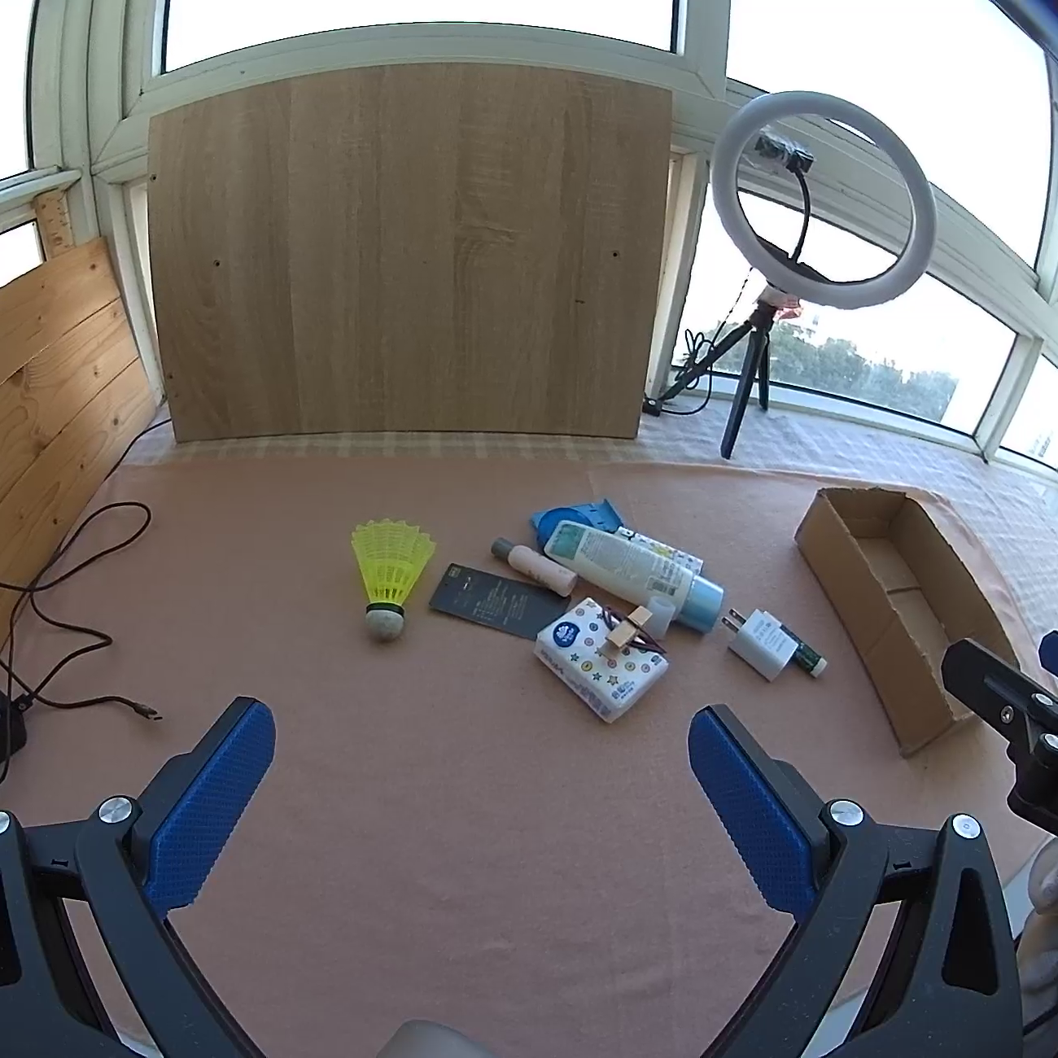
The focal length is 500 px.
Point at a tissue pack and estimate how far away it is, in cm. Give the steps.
Pixel: (599, 657)
Edge pixels: (570, 687), (630, 623)
Apparent size = √((630 - 570)² + (687 - 623)²) = 88 px
Actual size ≈ 5.7 cm
Distance = focal length × actual size / apparent size = 500 × 5.7 / 88 = 32.4 cm
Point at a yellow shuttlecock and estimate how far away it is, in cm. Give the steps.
Pixel: (389, 574)
Edge pixels: (364, 612), (402, 521)
Apparent size = √((402 - 364)² + (612 - 521)²) = 99 px
Actual size ≈ 7.0 cm
Distance = focal length × actual size / apparent size = 500 × 7.0 / 99 = 35.4 cm
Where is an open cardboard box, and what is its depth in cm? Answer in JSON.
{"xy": [888, 619], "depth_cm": 30.4}
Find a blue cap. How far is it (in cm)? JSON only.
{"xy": [700, 605], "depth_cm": 35.1}
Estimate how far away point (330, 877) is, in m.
0.231
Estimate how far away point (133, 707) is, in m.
0.277
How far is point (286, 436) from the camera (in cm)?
53.0
